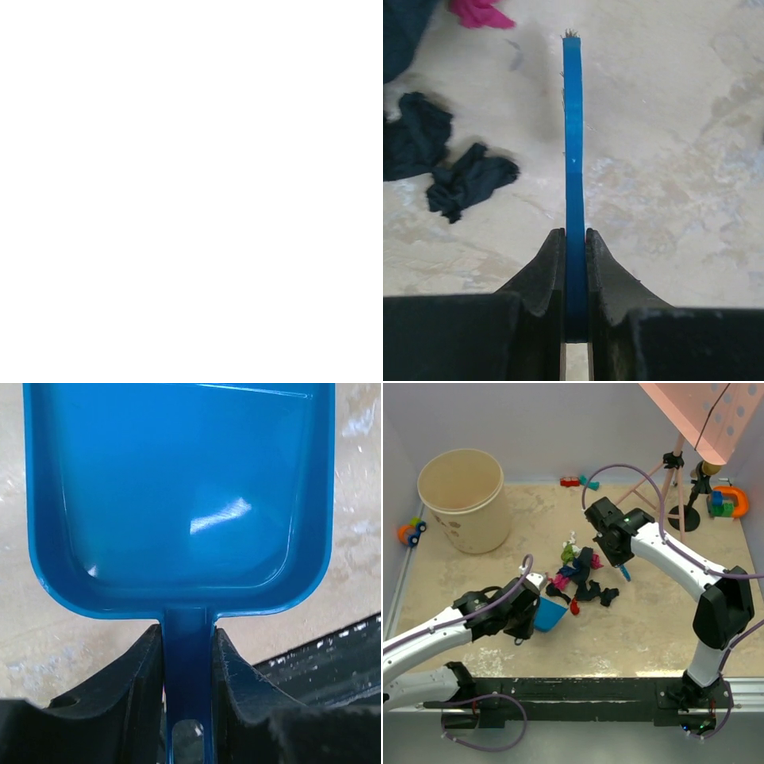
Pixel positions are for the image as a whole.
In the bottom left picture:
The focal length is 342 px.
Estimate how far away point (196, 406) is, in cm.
14.2
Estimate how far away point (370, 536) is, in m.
0.244
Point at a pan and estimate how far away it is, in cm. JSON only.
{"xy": [178, 486], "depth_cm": 14.6}
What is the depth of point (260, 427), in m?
0.146
